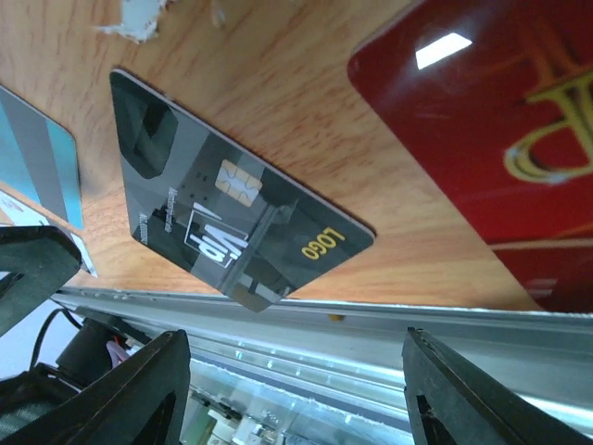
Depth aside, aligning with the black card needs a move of 20 mm to the left and 38 mm up.
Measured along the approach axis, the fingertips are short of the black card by 6 mm.
